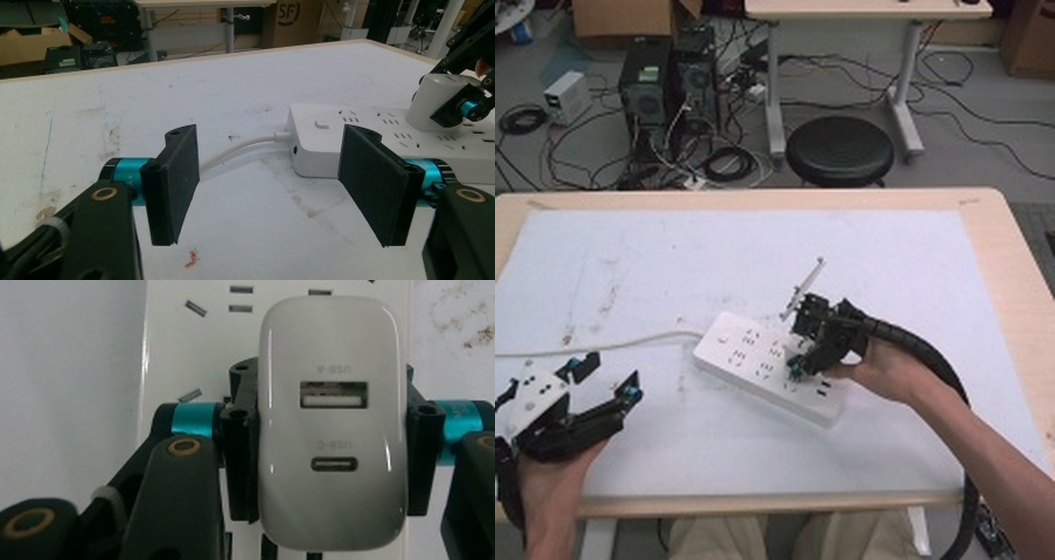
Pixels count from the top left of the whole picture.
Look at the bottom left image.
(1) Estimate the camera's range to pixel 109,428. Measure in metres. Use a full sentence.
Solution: Seen from the camera, pixel 109,428 lies at a depth of 0.151m.
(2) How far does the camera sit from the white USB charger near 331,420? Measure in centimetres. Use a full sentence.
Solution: The white USB charger near 331,420 has a depth from the camera of 7.9cm.
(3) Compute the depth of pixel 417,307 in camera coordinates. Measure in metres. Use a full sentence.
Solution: Pixel 417,307 has a depth from the camera of 0.140m.
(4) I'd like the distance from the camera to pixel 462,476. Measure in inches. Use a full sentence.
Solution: Seen from the camera, pixel 462,476 lies at a depth of 2.7in.
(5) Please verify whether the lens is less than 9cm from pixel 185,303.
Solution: no
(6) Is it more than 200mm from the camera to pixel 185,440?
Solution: no
